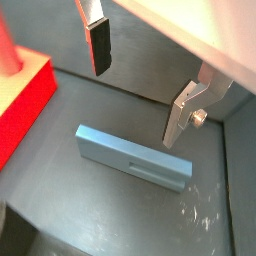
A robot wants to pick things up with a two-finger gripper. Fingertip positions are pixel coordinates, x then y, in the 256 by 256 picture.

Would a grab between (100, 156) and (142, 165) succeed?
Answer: No

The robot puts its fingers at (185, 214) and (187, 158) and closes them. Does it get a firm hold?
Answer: No

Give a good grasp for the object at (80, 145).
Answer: [[119, 189], [131, 139]]

